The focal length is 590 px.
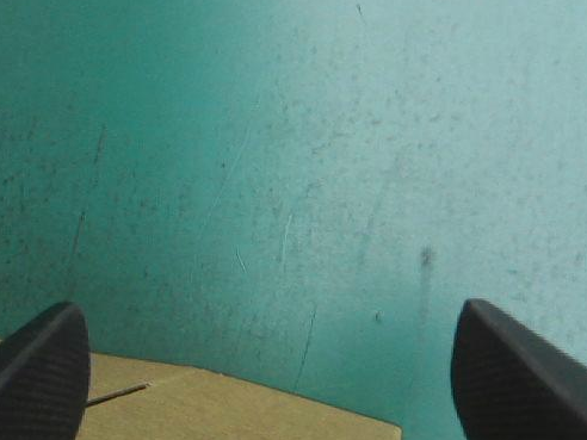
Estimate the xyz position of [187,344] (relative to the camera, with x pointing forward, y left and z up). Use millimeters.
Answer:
(313, 56, -65)

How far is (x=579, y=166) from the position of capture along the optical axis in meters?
0.291

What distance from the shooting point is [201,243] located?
0.320 meters

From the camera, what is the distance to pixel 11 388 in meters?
0.088

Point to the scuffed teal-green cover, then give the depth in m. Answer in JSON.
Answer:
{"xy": [357, 107], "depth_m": 0.316}

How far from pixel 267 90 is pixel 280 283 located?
108 millimetres

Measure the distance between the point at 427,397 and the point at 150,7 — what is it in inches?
10.53

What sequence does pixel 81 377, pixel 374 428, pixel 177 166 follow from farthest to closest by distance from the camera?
pixel 177 166 > pixel 374 428 > pixel 81 377

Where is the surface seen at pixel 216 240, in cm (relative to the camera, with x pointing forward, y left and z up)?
(31.9, 4.2, -1.1)

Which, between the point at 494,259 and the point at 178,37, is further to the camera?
the point at 178,37

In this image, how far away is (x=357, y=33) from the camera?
0.324 meters

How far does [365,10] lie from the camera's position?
0.325m

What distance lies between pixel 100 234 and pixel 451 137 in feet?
0.652

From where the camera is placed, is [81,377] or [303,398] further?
[303,398]

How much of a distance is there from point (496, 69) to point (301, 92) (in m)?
0.101

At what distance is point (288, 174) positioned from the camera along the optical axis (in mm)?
317

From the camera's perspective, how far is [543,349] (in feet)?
0.330

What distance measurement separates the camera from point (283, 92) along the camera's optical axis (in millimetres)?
326
